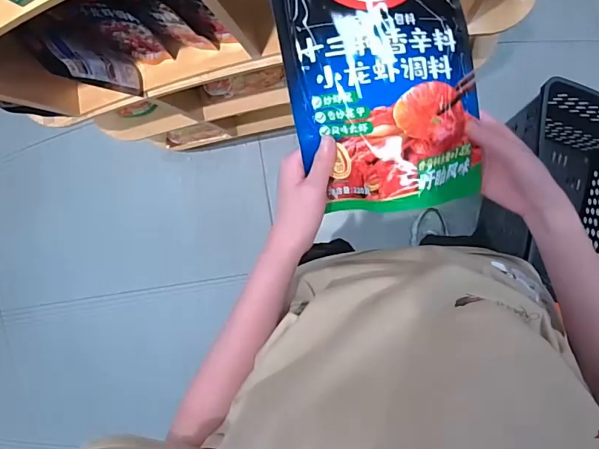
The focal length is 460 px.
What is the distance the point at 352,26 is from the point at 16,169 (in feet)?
5.791

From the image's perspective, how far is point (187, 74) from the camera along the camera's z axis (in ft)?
2.434

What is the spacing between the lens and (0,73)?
1.679ft

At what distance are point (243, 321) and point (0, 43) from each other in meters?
0.471

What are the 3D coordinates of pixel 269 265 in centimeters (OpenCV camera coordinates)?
(-2.6, 3.5, 39.1)

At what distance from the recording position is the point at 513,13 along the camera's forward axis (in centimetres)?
66.3

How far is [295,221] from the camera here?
1.278ft

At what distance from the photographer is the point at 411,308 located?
1.103 feet

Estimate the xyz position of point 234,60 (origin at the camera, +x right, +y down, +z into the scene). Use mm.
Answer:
(-109, -282, 741)

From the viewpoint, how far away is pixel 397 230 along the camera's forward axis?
4.455ft

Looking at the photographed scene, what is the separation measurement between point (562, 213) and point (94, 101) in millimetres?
753

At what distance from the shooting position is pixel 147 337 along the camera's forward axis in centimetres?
159.2

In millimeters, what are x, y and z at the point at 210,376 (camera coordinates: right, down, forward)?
(-79, 133, 382)

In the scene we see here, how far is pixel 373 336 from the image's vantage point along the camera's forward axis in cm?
30.8

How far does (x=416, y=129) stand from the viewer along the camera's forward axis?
1.270ft
